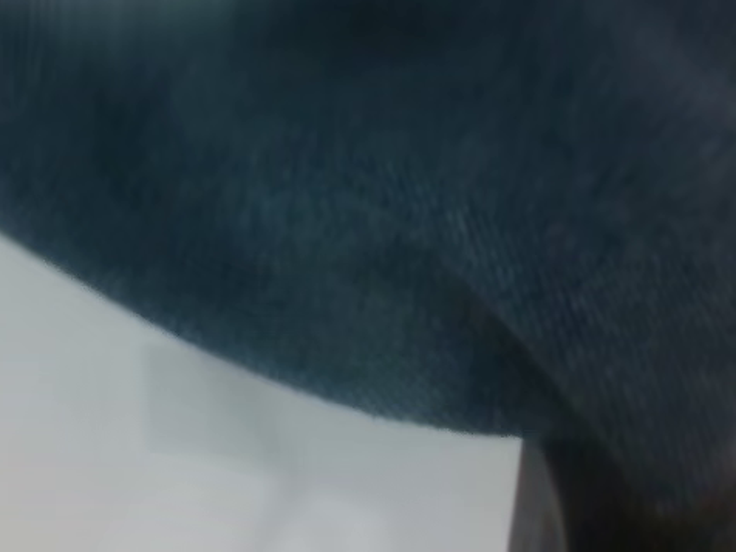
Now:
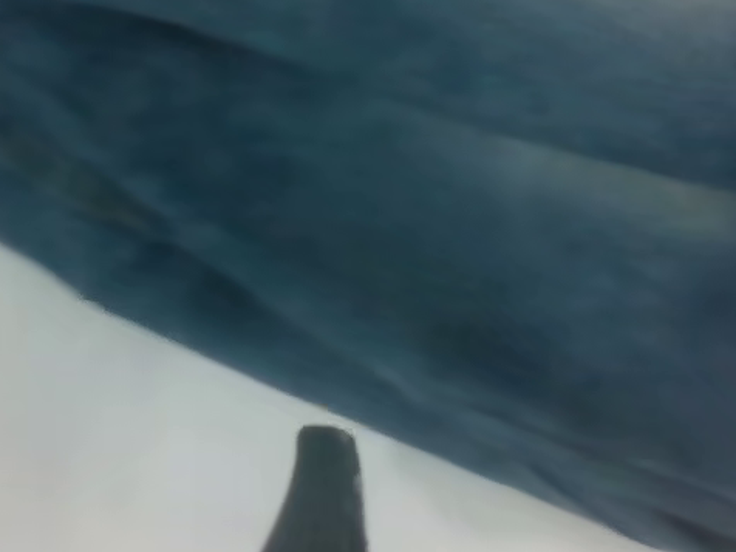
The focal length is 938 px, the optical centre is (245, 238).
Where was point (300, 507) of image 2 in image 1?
on the gripper
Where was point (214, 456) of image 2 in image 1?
out of view
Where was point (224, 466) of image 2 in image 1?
out of view
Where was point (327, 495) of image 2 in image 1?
on the gripper
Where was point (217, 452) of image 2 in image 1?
out of view
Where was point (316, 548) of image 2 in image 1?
on the gripper
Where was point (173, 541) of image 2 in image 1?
out of view
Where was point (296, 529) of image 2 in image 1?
on the gripper
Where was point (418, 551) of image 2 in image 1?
out of view
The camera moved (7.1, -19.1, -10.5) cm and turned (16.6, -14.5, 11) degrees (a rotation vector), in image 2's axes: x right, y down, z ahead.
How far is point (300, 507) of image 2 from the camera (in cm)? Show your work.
Match in image 1: it moves with the camera, so can't triangulate
Estimated depth ≈ 9.9 cm
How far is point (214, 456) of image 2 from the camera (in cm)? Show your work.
Match in image 1: out of view, so can't triangulate
Estimated depth ≈ 28.4 cm
